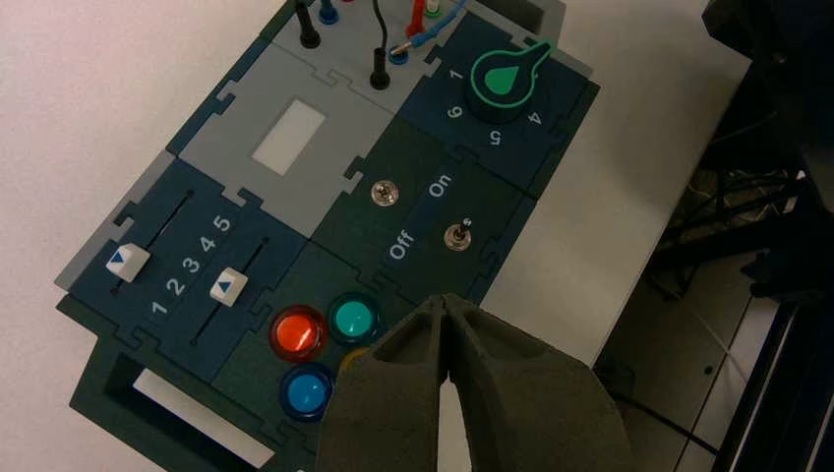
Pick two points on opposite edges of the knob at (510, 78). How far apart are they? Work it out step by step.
Real size ~ 4.2 cm
Edge pixels: (474, 63), (534, 89)
Size in the image = sqrt((534 - 474)**2 + (89 - 63)**2) = 65 px
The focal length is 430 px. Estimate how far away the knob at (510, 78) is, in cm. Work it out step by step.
Depth = focal length * real size / size in the image = 430 * 4.2 / 65 = 27.8 cm
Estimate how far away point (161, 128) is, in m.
0.362
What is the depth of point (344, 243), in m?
0.265
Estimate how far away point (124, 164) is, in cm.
35.3
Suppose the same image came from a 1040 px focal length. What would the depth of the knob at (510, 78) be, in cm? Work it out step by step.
Depth = focal length * real size / size in the image = 1040 * 4.2 / 65 = 67.2 cm
